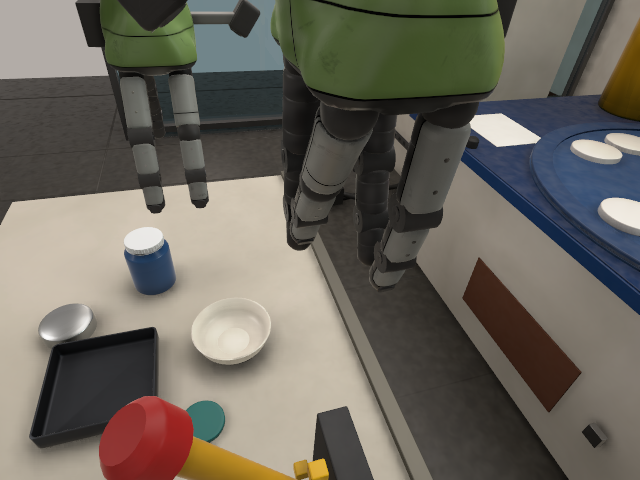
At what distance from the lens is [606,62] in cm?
377.6

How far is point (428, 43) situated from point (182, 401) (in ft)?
2.400

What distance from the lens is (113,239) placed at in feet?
3.364

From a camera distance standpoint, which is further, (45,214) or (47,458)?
(45,214)

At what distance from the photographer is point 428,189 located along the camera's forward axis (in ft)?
0.508

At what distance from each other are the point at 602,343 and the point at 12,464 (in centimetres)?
136.9

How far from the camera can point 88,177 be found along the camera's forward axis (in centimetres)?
270.0

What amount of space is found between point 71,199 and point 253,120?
2.329 meters

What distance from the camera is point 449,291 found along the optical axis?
1.856 metres

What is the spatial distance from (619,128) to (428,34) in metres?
2.065

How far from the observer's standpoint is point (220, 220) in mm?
1111

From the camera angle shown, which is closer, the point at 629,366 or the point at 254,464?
the point at 254,464

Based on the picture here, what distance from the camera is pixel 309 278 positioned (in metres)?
0.952

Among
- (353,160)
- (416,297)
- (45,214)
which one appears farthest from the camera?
(416,297)

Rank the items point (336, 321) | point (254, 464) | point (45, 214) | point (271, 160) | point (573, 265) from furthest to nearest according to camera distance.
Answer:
point (271, 160) > point (573, 265) > point (45, 214) > point (336, 321) > point (254, 464)

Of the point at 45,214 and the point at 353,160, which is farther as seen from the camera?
the point at 45,214

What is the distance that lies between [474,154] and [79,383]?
1395 millimetres

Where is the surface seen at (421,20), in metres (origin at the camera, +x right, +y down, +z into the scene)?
(0.026, -0.056, 0.103)

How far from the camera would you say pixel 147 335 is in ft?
2.572

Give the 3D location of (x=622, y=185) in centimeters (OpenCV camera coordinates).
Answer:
(100.4, -18.1, 133.0)

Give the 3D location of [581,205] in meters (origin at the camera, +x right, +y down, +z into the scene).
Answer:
(0.785, -0.104, 1.203)

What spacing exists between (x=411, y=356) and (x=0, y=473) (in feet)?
4.693

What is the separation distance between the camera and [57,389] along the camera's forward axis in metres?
0.700
